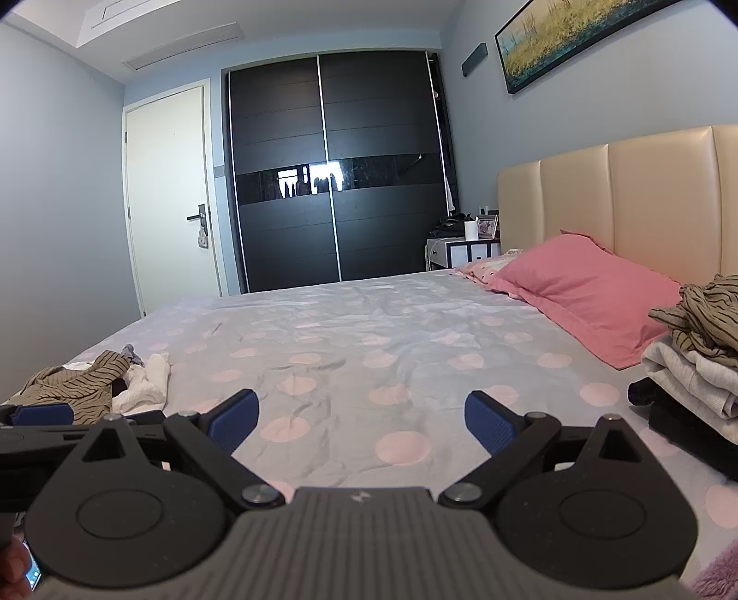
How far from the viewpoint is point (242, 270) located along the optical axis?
2.581 meters

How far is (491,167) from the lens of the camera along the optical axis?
1.952 metres

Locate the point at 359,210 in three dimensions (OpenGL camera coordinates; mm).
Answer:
(-32, 752, -2533)

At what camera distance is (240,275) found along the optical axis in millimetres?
2555

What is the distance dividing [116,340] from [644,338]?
5.169ft

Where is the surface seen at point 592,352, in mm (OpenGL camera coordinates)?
(460, -83, -587)

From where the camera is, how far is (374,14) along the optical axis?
187.1 cm

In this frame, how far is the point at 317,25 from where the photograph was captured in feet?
6.444

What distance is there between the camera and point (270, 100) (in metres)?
2.286

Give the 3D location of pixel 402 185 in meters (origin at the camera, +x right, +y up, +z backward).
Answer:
(0.296, 0.954, -2.510)

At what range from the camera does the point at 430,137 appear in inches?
96.10

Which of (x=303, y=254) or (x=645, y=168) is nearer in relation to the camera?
(x=645, y=168)

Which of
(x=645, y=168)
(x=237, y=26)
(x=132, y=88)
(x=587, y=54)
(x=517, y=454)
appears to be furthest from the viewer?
(x=132, y=88)

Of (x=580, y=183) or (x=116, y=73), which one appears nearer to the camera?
(x=580, y=183)

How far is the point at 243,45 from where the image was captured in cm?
204.7

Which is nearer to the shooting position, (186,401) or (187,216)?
(186,401)

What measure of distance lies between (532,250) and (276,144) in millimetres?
2085

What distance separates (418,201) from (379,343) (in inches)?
78.83

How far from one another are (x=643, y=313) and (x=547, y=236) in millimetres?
874

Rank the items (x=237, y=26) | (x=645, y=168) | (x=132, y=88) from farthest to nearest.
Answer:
(x=132, y=88) → (x=237, y=26) → (x=645, y=168)

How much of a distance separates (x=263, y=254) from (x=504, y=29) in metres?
2.263

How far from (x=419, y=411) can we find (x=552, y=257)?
2.552ft

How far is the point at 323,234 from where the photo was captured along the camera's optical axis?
255.6 centimetres
